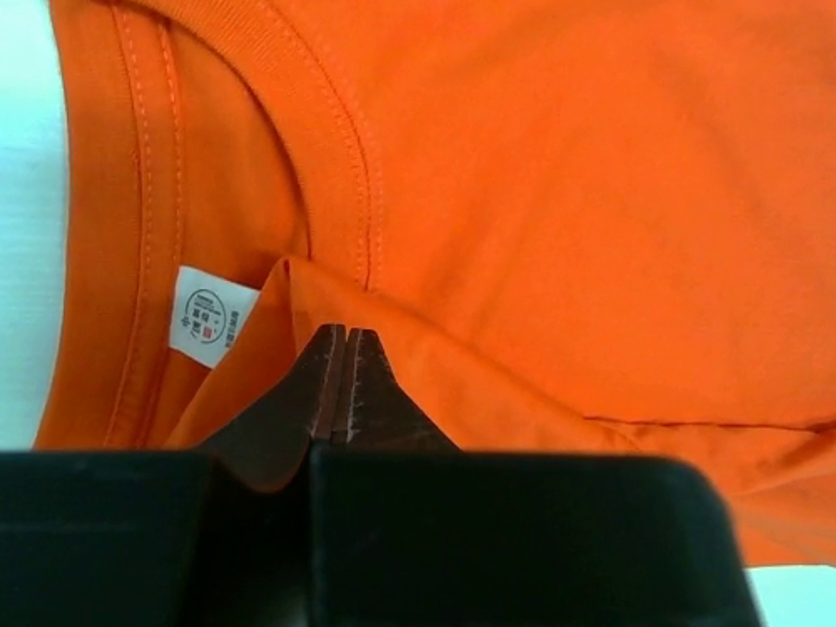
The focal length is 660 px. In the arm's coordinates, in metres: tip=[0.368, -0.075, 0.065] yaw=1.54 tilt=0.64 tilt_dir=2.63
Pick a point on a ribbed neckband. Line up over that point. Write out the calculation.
Ribbed neckband: at (268, 62)
Spot straight below the gripper: (312, 290)
Offset right in the picture ≈ -0.008 m
Offset up in the picture ≈ 0.061 m
Picture right, in the arm's axes = (cos(yaw), sin(yaw)) = (cos(1.54), sin(1.54)) = (0.031, 1.000)
Picture up, in the arm's axes = (-sin(yaw), cos(yaw)) = (-1.000, 0.031)
Move = offset right · picture right + offset up · picture up = -0.008 · (0.031, 1.000) + 0.061 · (-1.000, 0.031) = (-0.061, -0.006) m
Target = tip + move = (0.368, -0.075) + (-0.061, -0.006) = (0.307, -0.081) m
Distance to move = √((-0.061)² + (-0.006)²) = 0.061 m
Lined up to begin with (within 0.02 m)? 0.061 ≥ 0.02, so no
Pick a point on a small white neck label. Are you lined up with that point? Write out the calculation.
Small white neck label: at (208, 316)
Spot straight below the gripper: (312, 290)
Offset right in the picture ≈ -0.028 m
Offset up in the picture ≈ -0.009 m
Picture right, in the arm's axes = (cos(yaw), sin(yaw)) = (cos(1.54), sin(1.54)) = (0.031, 1.000)
Picture up, in the arm's axes = (-sin(yaw), cos(yaw)) = (-1.000, 0.031)
Move = offset right · picture right + offset up · picture up = -0.028 · (0.031, 1.000) + (-0.009) · (-1.000, 0.031) = (0.008, -0.028) m
Target = tip + move = (0.368, -0.075) + (0.008, -0.028) = (0.376, -0.103) m
Distance to move = √(0.008² + (-0.028)²) = 0.029 m
Lined up (within 0.02 m)? 0.029 ≥ 0.02, so no
